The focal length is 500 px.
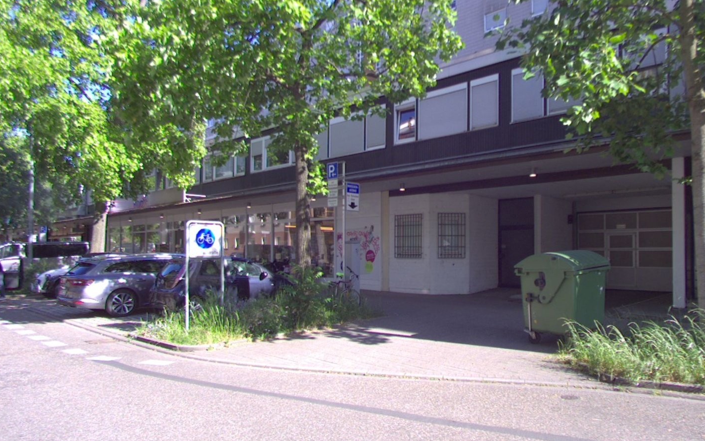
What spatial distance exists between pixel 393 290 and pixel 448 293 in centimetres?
209

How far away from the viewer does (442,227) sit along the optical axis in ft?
53.3

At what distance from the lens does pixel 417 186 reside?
1626cm

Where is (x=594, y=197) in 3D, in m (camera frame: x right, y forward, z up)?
(8.33, 16.50, 0.77)

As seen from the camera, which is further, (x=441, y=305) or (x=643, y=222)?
(x=643, y=222)

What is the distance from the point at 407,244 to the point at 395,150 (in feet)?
10.6

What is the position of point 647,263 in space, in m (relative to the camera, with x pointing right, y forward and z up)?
(9.96, 15.96, -1.41)

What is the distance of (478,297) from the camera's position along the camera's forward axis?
15548 millimetres

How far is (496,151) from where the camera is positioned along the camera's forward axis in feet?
47.5

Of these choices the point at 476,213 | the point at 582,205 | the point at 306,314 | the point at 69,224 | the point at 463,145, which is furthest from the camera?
the point at 69,224

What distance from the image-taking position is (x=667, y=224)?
1563 cm

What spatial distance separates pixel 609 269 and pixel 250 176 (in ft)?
61.8

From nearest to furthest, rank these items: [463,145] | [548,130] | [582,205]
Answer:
[548,130] < [463,145] < [582,205]

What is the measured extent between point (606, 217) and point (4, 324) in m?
17.9

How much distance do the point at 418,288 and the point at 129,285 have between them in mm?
8581

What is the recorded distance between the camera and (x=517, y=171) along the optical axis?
1303 centimetres

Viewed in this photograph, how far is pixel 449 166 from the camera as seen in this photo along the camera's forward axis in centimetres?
1564

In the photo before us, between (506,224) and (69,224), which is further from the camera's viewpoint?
(69,224)

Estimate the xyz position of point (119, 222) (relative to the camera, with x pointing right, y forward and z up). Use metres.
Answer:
(-15.28, 34.08, -0.15)

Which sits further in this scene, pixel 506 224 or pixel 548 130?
pixel 506 224

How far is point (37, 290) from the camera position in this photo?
1694 cm

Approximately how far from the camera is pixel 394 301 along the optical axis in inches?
581

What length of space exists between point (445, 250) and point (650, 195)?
23.2ft
